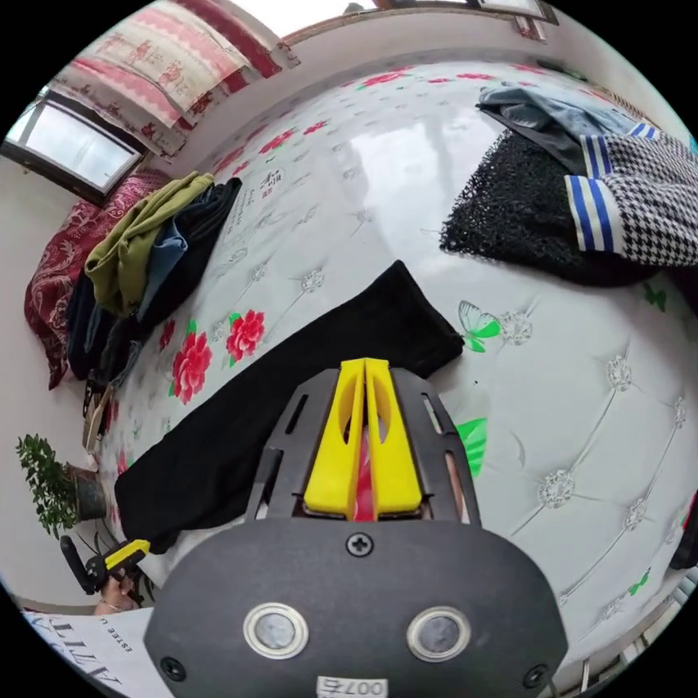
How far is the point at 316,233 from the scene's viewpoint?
34.6 centimetres

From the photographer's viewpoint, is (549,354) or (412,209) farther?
(412,209)

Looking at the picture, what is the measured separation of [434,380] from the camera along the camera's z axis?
0.208m

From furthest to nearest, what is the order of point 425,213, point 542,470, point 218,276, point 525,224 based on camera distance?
point 218,276
point 425,213
point 525,224
point 542,470

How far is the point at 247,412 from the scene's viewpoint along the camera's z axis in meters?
0.285

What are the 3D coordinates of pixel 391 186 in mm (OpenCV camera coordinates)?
(65, -257, 314)

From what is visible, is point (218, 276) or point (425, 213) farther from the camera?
point (218, 276)

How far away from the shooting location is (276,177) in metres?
0.501

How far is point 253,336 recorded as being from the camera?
1.098 feet

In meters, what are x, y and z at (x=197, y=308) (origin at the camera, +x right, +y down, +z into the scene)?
(-0.340, -0.098, 0.453)

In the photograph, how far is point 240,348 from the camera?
0.341 m

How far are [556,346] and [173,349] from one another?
685 millimetres

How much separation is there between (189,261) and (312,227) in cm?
30.7

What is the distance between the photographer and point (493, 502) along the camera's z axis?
15.0cm

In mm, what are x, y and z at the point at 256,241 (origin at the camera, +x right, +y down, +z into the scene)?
(-186, -219, 421)

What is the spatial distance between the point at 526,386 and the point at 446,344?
0.086 metres

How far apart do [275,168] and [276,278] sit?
1.485ft

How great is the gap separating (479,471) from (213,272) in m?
0.599

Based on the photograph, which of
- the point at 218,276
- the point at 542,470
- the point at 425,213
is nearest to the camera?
the point at 542,470

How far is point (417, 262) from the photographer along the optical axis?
0.835ft

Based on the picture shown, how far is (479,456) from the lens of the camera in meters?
0.169

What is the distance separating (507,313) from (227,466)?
0.388 metres

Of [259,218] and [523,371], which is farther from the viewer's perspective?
[259,218]
